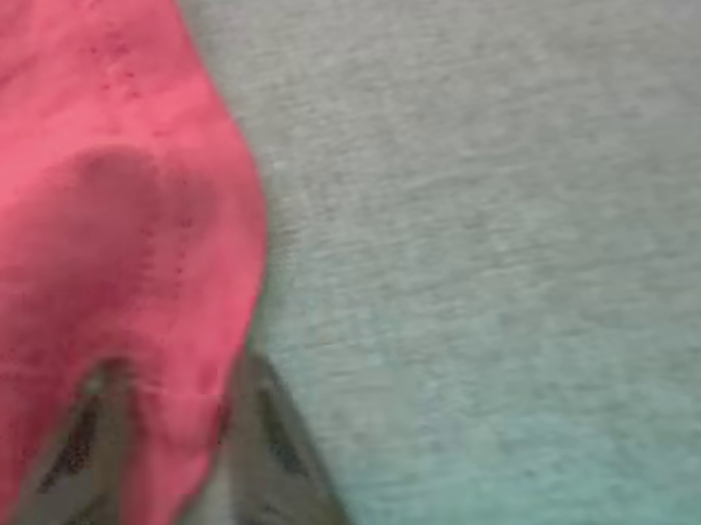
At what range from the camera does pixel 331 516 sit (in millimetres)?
73

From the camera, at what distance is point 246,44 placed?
13.7cm

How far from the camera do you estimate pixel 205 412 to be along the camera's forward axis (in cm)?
9.4

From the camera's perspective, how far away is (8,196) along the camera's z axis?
0.092 metres

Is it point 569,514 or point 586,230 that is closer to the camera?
point 569,514

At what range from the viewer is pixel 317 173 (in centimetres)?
11.8

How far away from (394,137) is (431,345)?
0.120ft

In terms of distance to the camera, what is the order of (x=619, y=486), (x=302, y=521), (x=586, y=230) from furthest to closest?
1. (x=586, y=230)
2. (x=619, y=486)
3. (x=302, y=521)

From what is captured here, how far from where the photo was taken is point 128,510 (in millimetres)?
83

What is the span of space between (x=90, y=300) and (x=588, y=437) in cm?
6.2

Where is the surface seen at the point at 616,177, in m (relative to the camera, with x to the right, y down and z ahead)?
(0.036, -0.011, 0.118)

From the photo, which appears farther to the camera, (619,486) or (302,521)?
(619,486)

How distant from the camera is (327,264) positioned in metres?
0.108

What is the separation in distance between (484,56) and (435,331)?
54mm

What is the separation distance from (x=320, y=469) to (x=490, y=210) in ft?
0.168

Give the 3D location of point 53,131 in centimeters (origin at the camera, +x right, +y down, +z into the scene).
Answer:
(-4.5, -2.1, 11.2)

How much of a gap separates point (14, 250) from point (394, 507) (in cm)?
5.4

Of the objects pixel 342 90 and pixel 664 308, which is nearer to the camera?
pixel 664 308

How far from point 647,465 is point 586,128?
0.052m

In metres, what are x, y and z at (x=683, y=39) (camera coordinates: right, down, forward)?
(0.051, -0.035, 0.137)

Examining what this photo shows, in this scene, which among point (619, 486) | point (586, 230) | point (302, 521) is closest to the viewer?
point (302, 521)

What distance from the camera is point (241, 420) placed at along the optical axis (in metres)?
0.085

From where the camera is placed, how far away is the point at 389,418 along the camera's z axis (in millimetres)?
95
